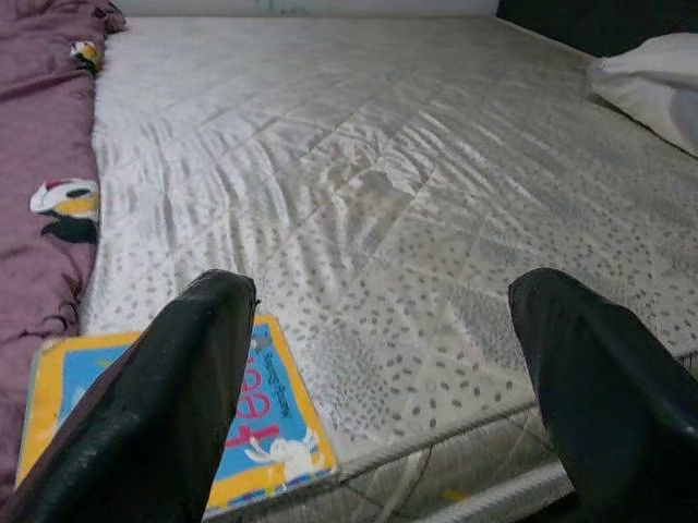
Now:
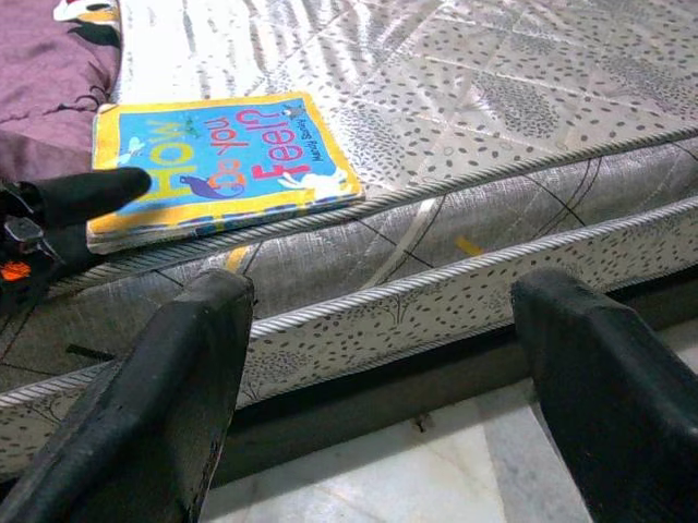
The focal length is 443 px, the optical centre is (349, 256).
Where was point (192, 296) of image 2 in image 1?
on the gripper
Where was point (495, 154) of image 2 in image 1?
[477, 391]
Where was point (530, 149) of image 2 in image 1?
[509, 385]
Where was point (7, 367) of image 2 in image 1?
out of view
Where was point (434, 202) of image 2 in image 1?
[421, 456]
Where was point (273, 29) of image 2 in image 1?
[253, 223]
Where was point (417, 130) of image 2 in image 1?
[399, 358]
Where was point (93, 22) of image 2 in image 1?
[71, 215]
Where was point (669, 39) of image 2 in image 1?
[615, 251]
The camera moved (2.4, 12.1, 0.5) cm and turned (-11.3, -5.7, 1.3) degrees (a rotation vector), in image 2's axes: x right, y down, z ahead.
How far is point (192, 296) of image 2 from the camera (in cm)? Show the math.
Same point in image 1: it moves with the camera, so can't triangulate
Estimated depth ≈ 7.8 cm
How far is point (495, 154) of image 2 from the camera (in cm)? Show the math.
Same point in image 1: (477, 391)
Lens distortion: small
Corrected for the turn = (477, 391) rotated by (11.3, 5.7, -1.3) degrees = (522, 299)
Disparity in y = 299 - 154 = 145 px
Pixels from centre = 299 - 256 = 43 px
Depth = (focal length × move down - pixels from centre × move ahead) / disparity = (443 × 12.1 - 43 × 0.5) / 145 = (5360.3 - 21.5) / 145 = 5338.8 / 145 = 36.8 cm
